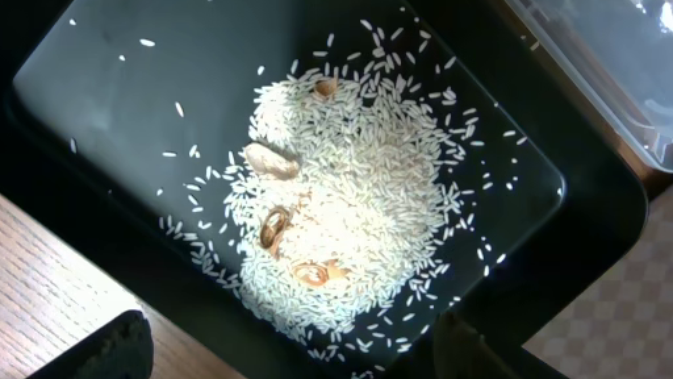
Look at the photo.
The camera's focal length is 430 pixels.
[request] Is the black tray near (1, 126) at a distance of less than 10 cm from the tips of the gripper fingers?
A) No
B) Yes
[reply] A)
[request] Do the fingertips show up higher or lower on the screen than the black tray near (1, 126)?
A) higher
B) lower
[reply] B)
